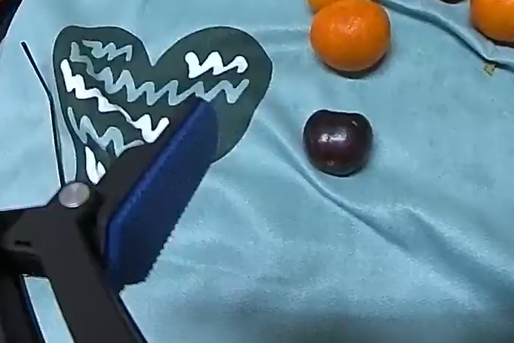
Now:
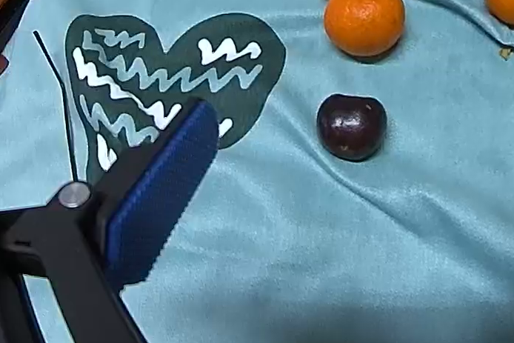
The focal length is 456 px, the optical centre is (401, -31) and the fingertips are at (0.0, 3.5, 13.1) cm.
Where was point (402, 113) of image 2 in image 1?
[387, 128]
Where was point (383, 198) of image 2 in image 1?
[368, 212]
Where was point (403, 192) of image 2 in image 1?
[388, 207]
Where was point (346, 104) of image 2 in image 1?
[332, 120]
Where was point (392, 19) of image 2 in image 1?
[377, 35]
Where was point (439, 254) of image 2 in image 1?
[424, 267]
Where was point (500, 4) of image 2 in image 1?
[485, 20]
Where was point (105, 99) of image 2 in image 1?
[93, 112]
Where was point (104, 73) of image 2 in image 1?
[91, 86]
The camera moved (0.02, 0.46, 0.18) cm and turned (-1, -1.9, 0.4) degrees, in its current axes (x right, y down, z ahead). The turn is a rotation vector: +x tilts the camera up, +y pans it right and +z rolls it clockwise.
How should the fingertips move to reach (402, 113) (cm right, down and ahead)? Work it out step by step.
In image 1: (387, 128)
Lens distortion: small
With the camera's turn undone = (387, 128) rotated by (1, 1.9, -0.4) degrees = (403, 119)
Shift in y = 119 − 113 = 6 px, too small to triangulate
Depth ≈ 22.4 cm
Right of the camera ≈ 0.1 cm
Down from the camera ≈ 7.3 cm
Offset = (right, down, depth) − fingertips = (0.1, 7.3, 22.4) − (0.0, 3.5, 13.1) = (0.1, 3.8, 9.3) cm
If I closed now, would that point be between the fingertips? no
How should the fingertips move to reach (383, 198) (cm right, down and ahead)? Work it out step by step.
In image 1: (368, 212)
Lens distortion: too large to triangulate
Depth ≈ 18.7 cm
Right of the camera ≈ -0.8 cm
Down from the camera ≈ 10.3 cm
Offset = (right, down, depth) − fingertips = (-0.8, 10.3, 18.7) − (0.0, 3.5, 13.1) = (-0.8, 6.8, 5.6) cm
If I closed now, would that point be between the fingertips? no
